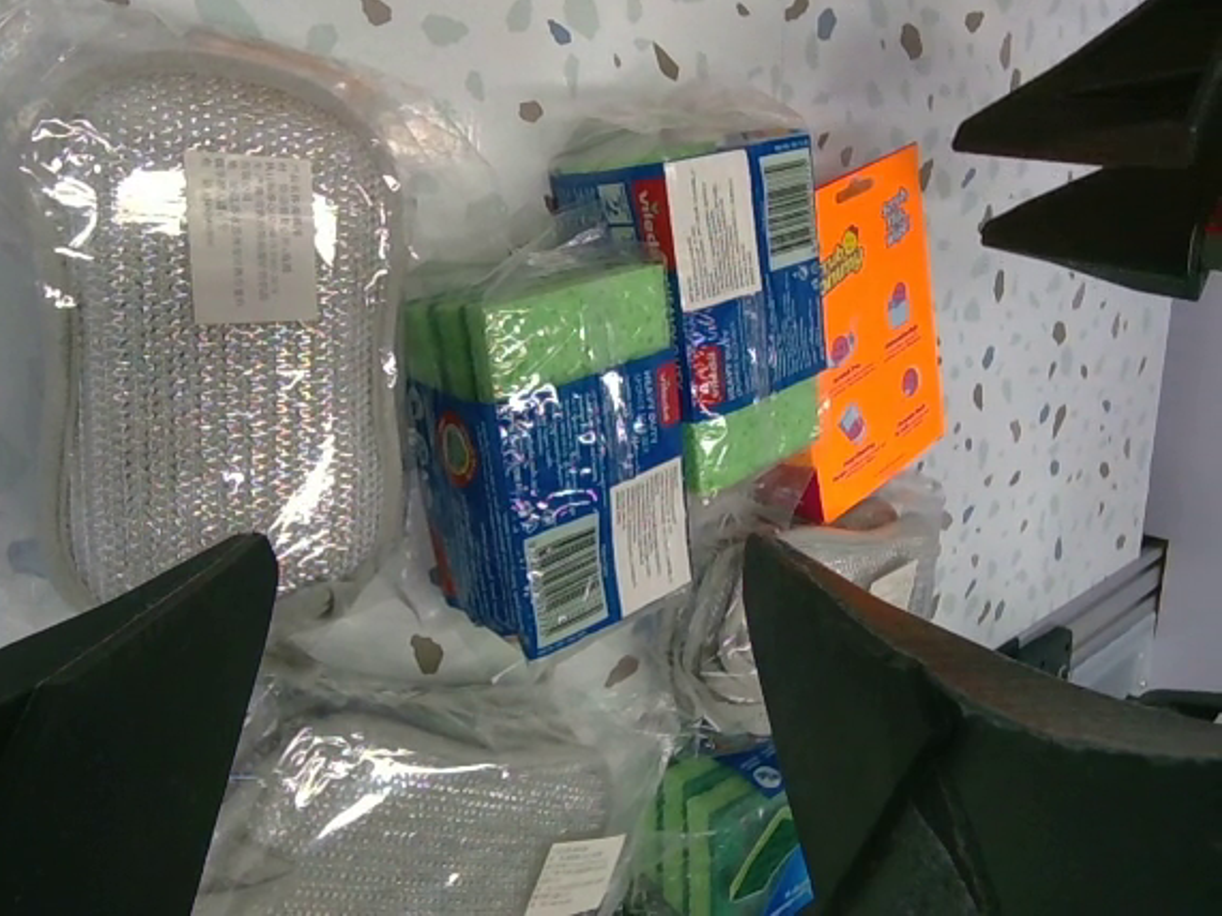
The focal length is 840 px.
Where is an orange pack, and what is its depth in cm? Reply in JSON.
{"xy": [882, 379], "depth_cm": 39.3}
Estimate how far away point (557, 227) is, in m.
0.28
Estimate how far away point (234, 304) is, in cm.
20.0
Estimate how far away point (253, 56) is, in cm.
20.7
